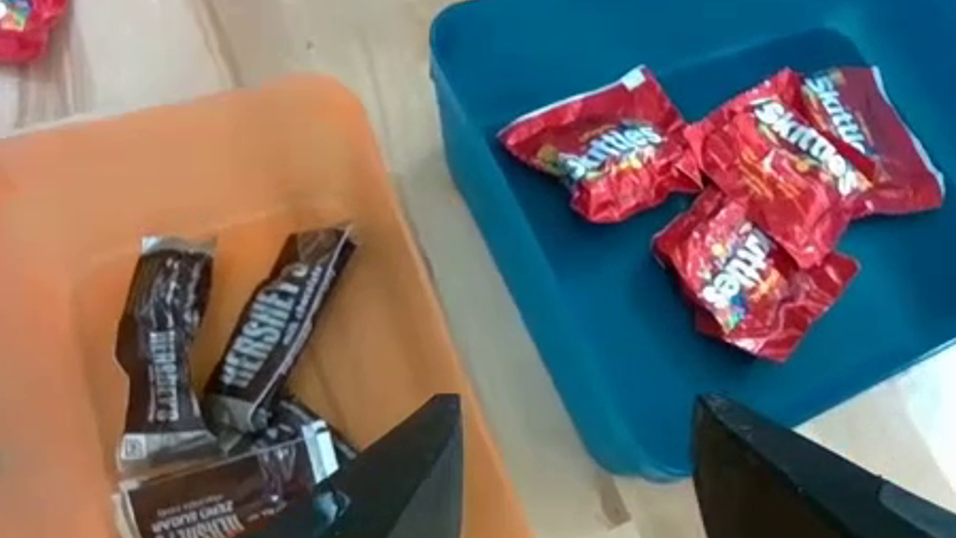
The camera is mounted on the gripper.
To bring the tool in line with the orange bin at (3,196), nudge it left.
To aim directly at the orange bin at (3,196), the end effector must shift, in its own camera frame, up.
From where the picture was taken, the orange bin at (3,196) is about 21.5 cm away.
